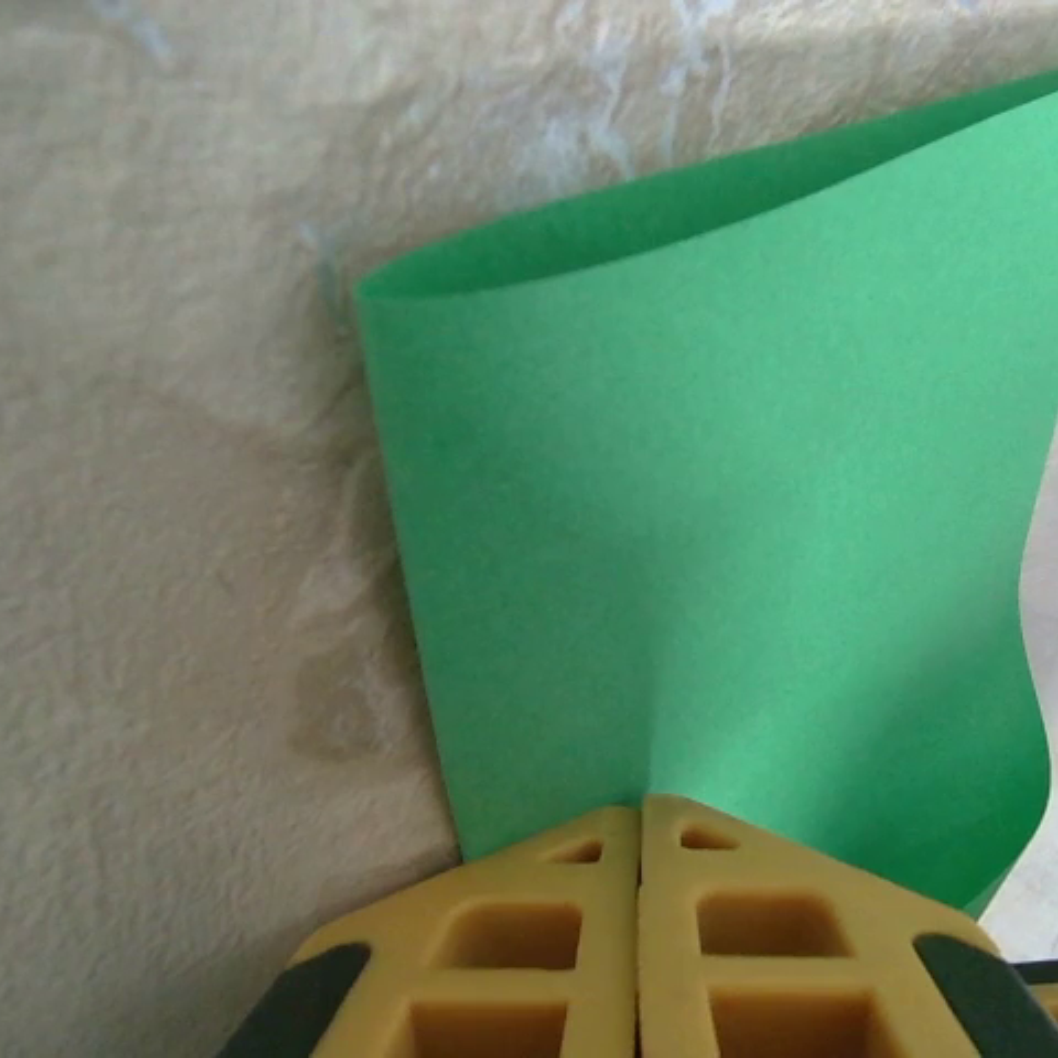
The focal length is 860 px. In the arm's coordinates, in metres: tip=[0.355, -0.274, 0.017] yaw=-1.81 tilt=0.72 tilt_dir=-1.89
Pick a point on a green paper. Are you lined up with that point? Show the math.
Green paper: pixel (715, 417)
Where the gripper would land, going straight down: (630, 834)
Offset right in the picture ≈ 0.007 m
Offset up in the picture ≈ 0.048 m
Picture right, in the arm's axes = (cos(yaw), sin(yaw)) = (cos(-1.81), sin(-1.81)) = (-0.237, -0.972)
Picture up, in the arm's axes = (-sin(yaw), cos(yaw)) = (0.972, -0.237)
Move = offset right × picture right + offset up × picture up = 0.007 × (-0.237, -0.972) + 0.048 × (0.972, -0.237) = (0.045, -0.018) m
New position = tip + move = (0.355, -0.274) + (0.045, -0.018) = (0.400, -0.292) m
Length of the move = √(0.045² + (-0.018)²) = 0.048 m
Lined up (within 0.02 m)? 0.048 ≥ 0.02, so no
